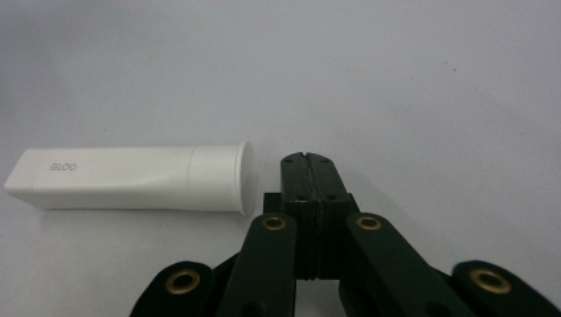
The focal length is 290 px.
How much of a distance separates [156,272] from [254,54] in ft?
0.391

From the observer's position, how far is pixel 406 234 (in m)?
0.103

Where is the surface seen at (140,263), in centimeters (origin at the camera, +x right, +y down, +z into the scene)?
(-5.1, 3.8, 10.4)

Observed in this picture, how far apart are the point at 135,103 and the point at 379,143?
0.121 meters

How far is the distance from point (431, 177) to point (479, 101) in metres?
0.051

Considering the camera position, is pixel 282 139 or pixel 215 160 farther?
pixel 282 139

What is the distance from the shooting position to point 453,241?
0.101m

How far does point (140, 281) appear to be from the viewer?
3.96 inches

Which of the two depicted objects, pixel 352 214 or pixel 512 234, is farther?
pixel 512 234

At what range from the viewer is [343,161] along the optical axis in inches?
4.76

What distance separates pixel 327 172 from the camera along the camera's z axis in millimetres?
87

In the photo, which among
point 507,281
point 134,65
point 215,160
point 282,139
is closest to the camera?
point 507,281

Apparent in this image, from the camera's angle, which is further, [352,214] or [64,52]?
[64,52]

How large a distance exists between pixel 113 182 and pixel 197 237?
35 mm

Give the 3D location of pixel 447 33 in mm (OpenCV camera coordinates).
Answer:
(94, -70, 159)

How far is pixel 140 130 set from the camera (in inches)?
5.43

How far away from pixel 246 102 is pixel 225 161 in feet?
0.178

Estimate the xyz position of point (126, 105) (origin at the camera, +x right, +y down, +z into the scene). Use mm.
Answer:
(-79, -27, 147)

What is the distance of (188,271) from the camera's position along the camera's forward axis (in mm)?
58

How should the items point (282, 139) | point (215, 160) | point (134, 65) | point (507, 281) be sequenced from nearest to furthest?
point (507, 281) → point (215, 160) → point (282, 139) → point (134, 65)

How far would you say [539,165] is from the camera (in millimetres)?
114

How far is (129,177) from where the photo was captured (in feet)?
0.325

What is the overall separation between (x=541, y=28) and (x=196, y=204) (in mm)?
201
